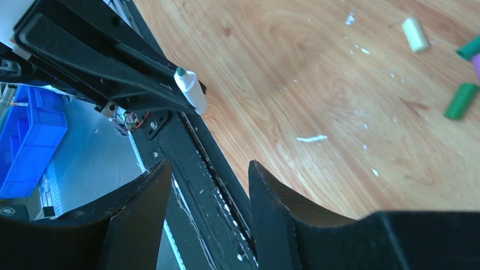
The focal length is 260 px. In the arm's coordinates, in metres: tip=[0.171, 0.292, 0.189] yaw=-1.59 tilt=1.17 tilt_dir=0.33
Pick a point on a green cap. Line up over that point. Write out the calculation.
Green cap: pixel (463, 99)
Spot straight below the gripper: (315, 173)
Offset right in the picture ≈ 0.128 m
Offset up in the picture ≈ 0.058 m
Picture right, in the arm's axes = (cos(yaw), sin(yaw)) = (cos(-1.59), sin(-1.59)) = (-0.019, -1.000)
Picture up, in the arm's axes = (-sin(yaw), cos(yaw)) = (1.000, -0.019)
Move = offset right · picture right + offset up · picture up = 0.128 · (-0.019, -1.000) + 0.058 · (1.000, -0.019) = (0.056, -0.129) m
New position = tip + move = (0.171, 0.292) + (0.056, -0.129) = (0.227, 0.163) m
Length of the move = √(0.056² + (-0.129)²) = 0.141 m
Lined up to begin with (within 0.02 m)? 0.141 ≥ 0.02, so no
